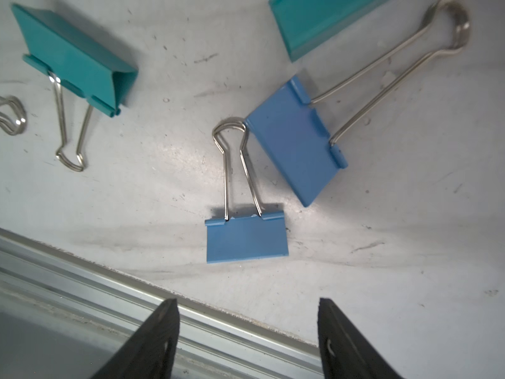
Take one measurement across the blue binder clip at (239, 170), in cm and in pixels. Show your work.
Real size ≈ 7.7 cm
Opposite edges: (235, 117), (247, 259)
Size in the image = √((247 − 235)² + (259 − 117)²) = 143 px
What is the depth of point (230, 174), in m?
0.130
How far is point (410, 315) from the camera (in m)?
0.150
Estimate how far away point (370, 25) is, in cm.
9.3
